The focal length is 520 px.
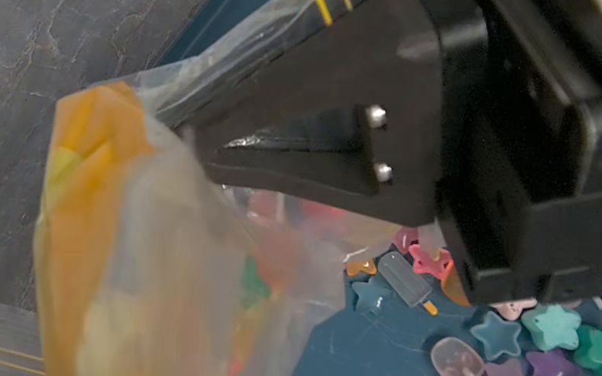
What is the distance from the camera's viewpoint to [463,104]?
0.13m

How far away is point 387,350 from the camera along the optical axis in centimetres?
30.0

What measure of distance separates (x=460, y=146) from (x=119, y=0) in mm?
327

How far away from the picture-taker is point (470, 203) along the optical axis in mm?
149

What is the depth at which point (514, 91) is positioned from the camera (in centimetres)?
12.7

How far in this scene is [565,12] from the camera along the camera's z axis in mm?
118

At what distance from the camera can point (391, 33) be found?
0.400 ft

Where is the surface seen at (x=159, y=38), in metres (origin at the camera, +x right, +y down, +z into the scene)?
(-0.106, -0.106, 0.370)

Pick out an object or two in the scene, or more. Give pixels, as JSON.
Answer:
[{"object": "bag", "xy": [138, 324]}]

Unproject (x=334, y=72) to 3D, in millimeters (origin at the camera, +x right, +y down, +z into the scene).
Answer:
(6, -25, 124)

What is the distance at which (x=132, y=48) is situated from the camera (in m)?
0.37

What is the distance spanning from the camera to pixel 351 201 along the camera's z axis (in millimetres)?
152
